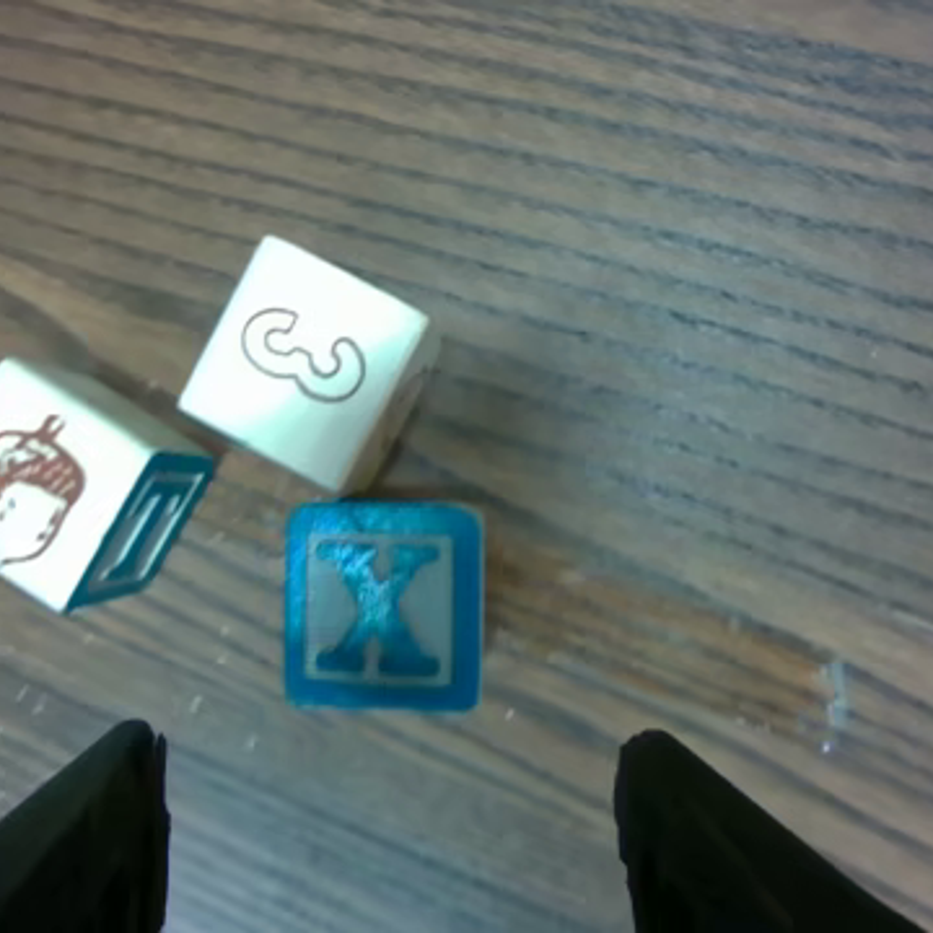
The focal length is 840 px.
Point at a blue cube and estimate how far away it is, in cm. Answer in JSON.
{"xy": [382, 633], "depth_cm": 12.5}
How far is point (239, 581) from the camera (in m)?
0.159
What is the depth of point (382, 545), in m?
0.126
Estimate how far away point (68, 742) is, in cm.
16.2
